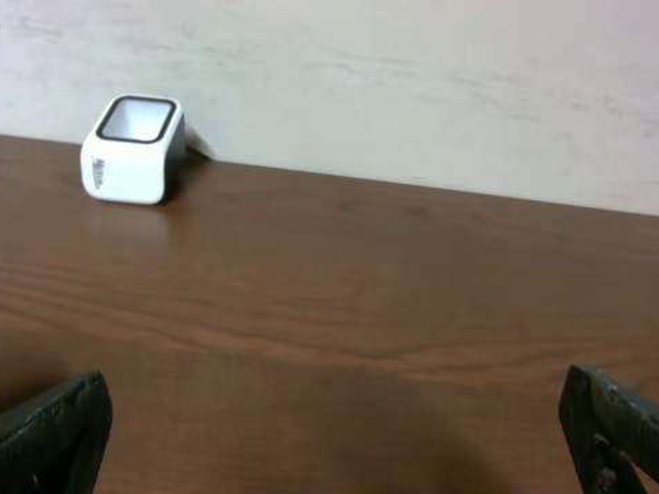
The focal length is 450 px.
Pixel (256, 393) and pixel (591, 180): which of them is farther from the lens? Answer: pixel (591, 180)
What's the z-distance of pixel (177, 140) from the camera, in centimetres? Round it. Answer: 51 centimeters
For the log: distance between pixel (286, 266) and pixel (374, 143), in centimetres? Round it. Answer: 24 centimeters
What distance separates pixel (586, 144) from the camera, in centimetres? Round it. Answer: 56 centimeters
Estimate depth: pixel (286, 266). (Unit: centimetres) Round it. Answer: 41 centimeters
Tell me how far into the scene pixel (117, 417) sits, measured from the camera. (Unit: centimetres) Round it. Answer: 26 centimeters
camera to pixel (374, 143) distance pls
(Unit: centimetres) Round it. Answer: 58 centimeters
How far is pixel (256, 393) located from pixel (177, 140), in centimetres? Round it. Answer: 33 centimeters
